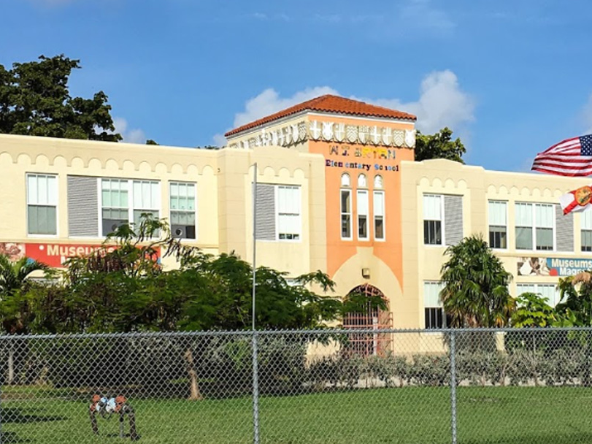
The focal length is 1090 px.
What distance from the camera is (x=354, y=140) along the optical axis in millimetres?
37719

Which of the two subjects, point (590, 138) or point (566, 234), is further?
point (566, 234)

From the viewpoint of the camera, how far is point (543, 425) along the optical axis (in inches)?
716

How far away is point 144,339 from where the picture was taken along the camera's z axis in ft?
69.3

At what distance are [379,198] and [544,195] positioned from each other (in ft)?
25.7

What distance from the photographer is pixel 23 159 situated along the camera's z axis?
32.9m

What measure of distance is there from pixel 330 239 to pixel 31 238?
10.1 meters

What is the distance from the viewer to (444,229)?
3951 cm

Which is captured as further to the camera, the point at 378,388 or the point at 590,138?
the point at 590,138

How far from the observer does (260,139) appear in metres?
39.6

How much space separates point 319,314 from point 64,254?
9.58 metres

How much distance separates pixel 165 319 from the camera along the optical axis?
82.6 feet

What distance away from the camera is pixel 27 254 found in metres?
32.7

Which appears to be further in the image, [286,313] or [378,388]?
[286,313]

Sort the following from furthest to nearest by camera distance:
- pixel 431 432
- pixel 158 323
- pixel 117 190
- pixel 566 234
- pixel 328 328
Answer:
pixel 566 234
pixel 117 190
pixel 158 323
pixel 328 328
pixel 431 432

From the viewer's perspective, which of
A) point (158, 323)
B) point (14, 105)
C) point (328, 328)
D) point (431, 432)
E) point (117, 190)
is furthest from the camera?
point (14, 105)

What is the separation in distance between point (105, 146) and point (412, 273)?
11.8 m

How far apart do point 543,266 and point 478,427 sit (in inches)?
985

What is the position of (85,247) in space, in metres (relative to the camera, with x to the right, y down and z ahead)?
(-6.42, 0.77, 33.39)

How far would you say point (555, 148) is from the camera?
91.7 ft

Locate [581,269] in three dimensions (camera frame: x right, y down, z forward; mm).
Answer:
(11244, 1855, 42645)

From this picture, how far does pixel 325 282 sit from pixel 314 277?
0.34 metres

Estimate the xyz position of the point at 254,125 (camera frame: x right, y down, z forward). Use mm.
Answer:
(-1528, -3556, 40173)
